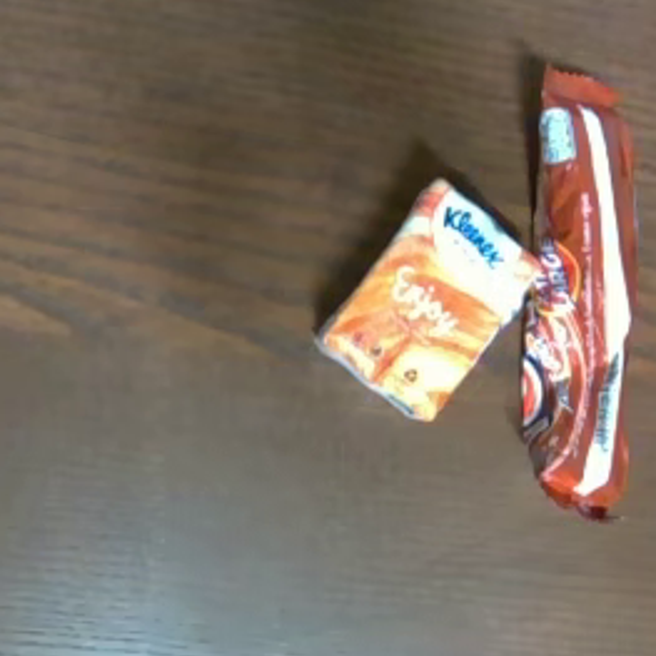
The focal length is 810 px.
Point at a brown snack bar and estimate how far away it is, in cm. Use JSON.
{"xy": [582, 295], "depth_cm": 30.4}
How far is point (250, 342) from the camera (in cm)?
31.0
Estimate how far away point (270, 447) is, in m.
0.310
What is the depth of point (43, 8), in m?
0.304
